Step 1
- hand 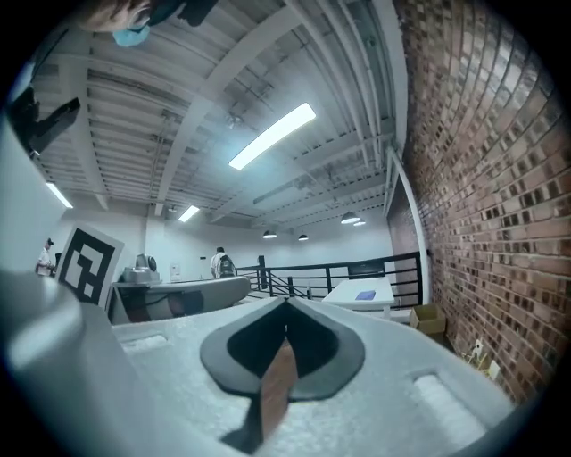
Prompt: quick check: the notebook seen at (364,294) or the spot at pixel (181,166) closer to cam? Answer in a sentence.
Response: Pretty sure it's the notebook seen at (364,294).

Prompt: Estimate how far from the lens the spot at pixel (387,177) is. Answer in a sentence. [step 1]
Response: The spot at pixel (387,177) sits about 2.44 metres away.

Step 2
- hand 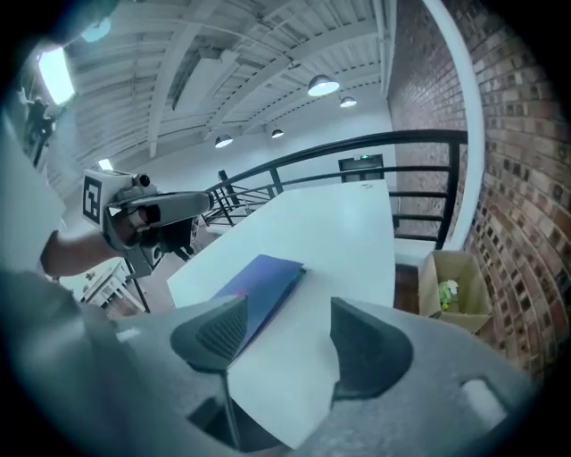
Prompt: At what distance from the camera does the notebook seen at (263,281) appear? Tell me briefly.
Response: Around 0.25 metres.

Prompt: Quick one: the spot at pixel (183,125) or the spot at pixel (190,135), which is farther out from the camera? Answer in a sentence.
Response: It's the spot at pixel (190,135).

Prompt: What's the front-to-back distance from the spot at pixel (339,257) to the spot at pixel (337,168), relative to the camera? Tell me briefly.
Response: Estimated 5.35 metres.

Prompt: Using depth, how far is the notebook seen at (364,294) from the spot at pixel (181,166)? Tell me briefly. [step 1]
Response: Just about 3.36 metres.

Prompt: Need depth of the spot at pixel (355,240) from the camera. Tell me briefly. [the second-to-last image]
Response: Approximately 6.34 metres.

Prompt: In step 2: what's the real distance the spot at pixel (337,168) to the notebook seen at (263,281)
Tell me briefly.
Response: Roughly 6.52 metres in a straight line.

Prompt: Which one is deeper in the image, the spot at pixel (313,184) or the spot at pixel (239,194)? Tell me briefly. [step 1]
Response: The spot at pixel (239,194), by depth.

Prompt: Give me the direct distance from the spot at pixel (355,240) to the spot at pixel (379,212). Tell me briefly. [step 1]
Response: Best guess: 1.76 metres.

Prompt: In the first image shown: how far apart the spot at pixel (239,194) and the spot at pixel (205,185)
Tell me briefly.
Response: Roughly 0.90 metres in a straight line.

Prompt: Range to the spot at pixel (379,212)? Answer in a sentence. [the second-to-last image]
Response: The depth is 5.83 metres.

